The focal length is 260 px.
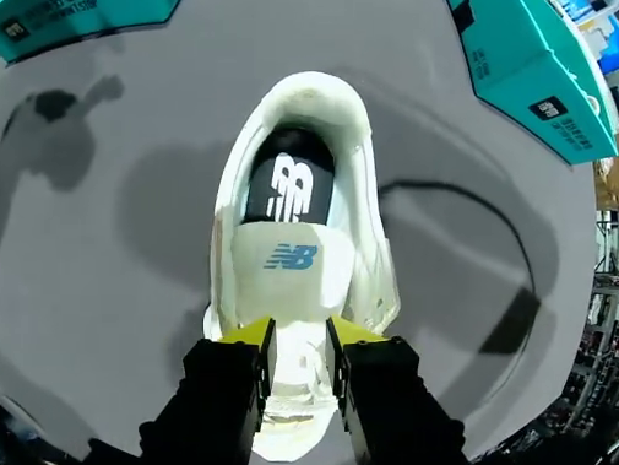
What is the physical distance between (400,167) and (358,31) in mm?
173

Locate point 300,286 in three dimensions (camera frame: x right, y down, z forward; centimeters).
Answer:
(-0.4, 2.8, 13.3)

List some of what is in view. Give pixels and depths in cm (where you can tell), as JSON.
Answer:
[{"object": "upright tongue", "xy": [293, 263], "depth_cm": 13.4}, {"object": "dark insole", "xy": [289, 187]}]

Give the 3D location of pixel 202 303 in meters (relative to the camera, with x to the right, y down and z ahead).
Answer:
(-0.089, 0.061, 0.201)

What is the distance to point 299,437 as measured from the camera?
5.89 inches

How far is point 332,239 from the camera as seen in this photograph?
139 mm

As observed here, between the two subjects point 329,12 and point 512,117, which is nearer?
point 329,12

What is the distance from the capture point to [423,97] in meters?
0.247

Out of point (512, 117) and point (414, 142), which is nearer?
point (414, 142)

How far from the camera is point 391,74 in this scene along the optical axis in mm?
239

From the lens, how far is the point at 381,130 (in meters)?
0.235

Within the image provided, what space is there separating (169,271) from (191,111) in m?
0.144

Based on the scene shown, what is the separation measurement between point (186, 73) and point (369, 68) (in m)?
0.189

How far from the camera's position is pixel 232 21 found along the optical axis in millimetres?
205

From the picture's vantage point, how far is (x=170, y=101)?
195 mm

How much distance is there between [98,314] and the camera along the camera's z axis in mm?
178

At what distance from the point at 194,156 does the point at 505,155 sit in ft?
1.255
